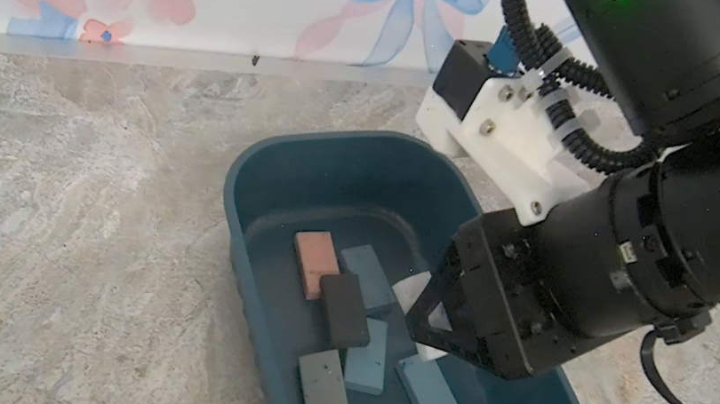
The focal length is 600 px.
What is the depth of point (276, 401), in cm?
28.0
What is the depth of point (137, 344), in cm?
34.6
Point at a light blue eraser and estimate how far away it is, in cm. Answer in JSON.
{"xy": [359, 259], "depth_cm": 40.3}
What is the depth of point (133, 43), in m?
0.501
